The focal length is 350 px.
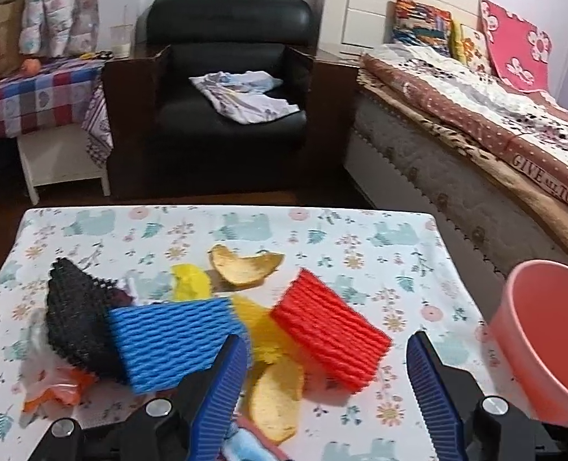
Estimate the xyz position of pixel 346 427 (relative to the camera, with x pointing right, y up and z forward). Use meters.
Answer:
(0.041, -0.137, 0.213)

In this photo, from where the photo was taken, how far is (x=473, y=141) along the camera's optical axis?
76.9 cm

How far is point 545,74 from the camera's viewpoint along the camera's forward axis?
6.062 ft

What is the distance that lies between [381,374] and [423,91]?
980 mm

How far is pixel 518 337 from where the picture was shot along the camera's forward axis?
0.787 feet

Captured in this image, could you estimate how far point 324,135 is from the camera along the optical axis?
1298 mm

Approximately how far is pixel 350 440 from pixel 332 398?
36 mm

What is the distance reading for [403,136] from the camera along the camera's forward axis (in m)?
1.013

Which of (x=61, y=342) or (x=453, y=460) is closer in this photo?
(x=453, y=460)

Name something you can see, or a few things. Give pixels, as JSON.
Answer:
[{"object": "red net", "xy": [332, 333]}]

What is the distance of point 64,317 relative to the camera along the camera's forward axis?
0.654ft

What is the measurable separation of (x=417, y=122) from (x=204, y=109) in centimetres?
71.1

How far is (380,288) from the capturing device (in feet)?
1.091

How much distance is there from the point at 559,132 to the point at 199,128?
3.636 feet

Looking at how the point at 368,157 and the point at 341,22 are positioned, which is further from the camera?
the point at 341,22

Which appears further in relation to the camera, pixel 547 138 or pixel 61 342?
pixel 547 138

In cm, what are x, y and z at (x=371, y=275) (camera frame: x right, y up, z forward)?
(9.0, -4.6, 34.7)

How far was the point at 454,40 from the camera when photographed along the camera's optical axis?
161.2 centimetres
